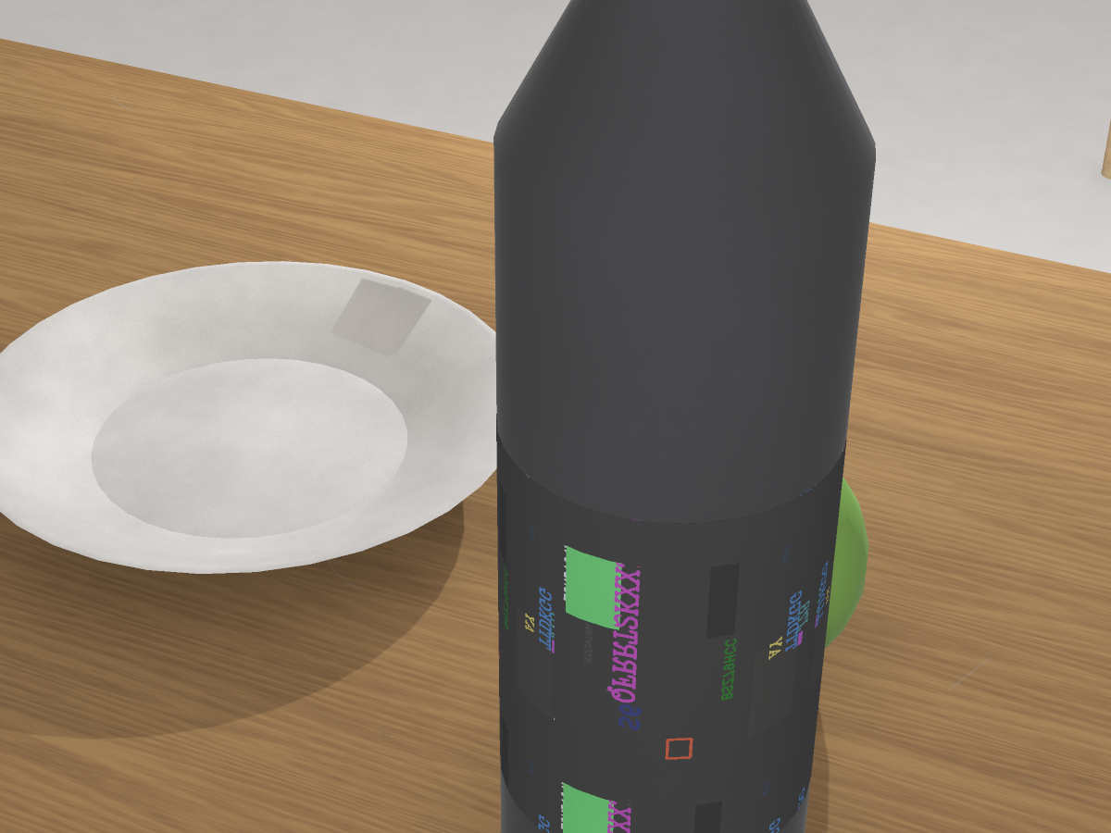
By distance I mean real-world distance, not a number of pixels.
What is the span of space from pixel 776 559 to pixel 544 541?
56mm

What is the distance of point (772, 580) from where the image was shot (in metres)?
0.499

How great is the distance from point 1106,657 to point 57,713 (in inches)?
13.45

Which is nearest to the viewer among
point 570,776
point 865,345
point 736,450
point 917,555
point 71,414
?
point 736,450

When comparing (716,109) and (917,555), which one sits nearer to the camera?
(716,109)

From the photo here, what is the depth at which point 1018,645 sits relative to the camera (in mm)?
683

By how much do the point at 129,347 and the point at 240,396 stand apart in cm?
5.2

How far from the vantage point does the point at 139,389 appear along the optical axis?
0.799 metres

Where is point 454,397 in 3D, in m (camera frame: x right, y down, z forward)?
(-0.039, -0.007, 0.782)

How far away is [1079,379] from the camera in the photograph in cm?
81.8

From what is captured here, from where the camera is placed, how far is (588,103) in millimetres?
442

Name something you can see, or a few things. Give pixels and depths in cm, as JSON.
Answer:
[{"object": "plate", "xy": [245, 416], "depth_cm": 78.5}]

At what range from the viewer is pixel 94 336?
2.653 feet

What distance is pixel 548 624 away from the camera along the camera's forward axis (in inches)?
20.23

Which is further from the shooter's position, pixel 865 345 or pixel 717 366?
pixel 865 345

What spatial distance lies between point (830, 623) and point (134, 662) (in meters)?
0.227

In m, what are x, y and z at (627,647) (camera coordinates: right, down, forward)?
(0.018, 0.057, 0.504)

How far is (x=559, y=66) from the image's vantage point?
17.73 inches
